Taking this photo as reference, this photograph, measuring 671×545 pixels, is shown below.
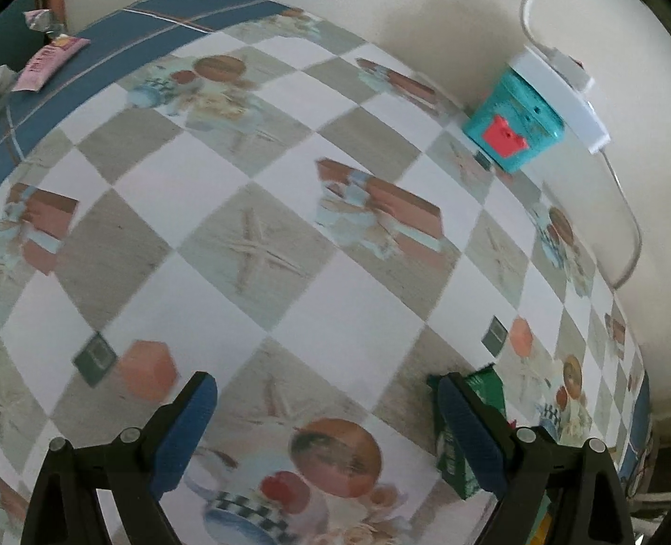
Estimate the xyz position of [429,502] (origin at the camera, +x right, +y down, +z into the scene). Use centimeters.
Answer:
(5.9, 13.7, 12.7)

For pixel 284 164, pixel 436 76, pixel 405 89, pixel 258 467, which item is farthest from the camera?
pixel 436 76

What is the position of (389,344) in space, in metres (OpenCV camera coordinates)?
(0.030, 0.039, 0.153)

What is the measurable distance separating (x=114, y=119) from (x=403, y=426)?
0.939ft

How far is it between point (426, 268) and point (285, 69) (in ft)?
0.683

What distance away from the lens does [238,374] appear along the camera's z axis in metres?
0.125

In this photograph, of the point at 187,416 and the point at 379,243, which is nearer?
the point at 187,416

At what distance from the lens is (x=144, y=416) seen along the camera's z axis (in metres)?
0.103

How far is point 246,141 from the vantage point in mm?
170

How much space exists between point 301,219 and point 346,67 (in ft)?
0.634

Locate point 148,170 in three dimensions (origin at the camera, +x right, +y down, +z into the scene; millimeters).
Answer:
(-114, -66, 143)

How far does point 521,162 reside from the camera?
0.237 meters

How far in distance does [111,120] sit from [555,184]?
465mm

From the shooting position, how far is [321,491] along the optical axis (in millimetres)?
115

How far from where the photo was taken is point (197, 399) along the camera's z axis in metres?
0.088

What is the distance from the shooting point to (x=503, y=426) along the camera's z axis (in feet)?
0.228

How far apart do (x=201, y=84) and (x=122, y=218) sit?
130 mm

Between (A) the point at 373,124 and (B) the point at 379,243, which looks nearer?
(B) the point at 379,243

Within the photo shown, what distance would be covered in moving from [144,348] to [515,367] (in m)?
0.238

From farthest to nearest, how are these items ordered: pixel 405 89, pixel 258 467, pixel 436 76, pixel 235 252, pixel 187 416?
pixel 436 76
pixel 405 89
pixel 235 252
pixel 258 467
pixel 187 416

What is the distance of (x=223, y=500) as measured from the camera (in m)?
0.100

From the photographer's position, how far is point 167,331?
12.1cm

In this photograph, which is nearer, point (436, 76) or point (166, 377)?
point (166, 377)
